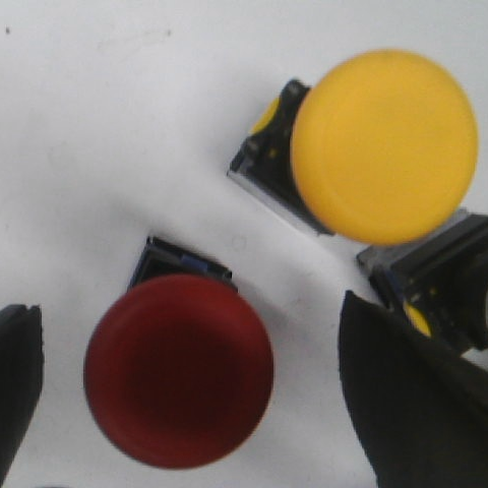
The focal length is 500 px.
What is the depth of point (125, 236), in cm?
17.1
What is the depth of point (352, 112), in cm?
9.9
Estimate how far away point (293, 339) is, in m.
0.18
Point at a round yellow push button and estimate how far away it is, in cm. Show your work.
Position in the image: (384, 141)
Edges: (361, 240), (407, 52)
Span in the image = sqrt((407 - 361)^2 + (240 - 52)^2) = 194 px
Physical span: about 3.9 cm
Distance from the camera = focal length * physical span / span in the image = 500 * 3.9 / 194 = 10.1 cm
